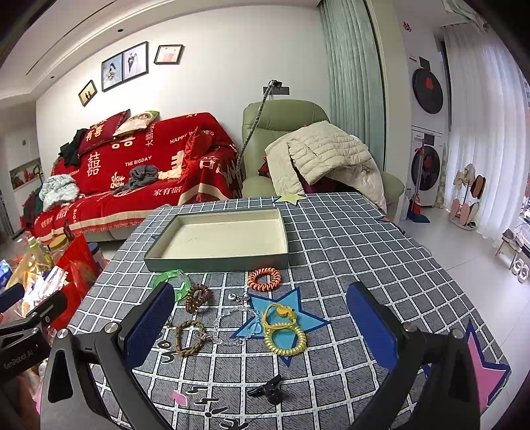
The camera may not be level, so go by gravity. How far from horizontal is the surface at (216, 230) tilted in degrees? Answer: roughly 1°
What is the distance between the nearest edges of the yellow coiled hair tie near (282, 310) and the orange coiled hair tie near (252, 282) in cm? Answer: roughly 4.1 cm
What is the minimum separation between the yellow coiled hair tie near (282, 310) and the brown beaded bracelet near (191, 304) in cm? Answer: roughly 9.6 cm
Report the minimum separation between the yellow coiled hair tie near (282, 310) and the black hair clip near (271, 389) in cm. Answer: roughly 3.8 cm
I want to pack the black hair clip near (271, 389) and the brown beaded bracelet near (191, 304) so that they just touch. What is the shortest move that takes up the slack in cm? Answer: roughly 15.9 cm
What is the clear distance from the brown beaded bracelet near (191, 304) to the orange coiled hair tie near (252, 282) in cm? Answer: roughly 6.5 cm
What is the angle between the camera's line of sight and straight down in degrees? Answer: roughly 65°
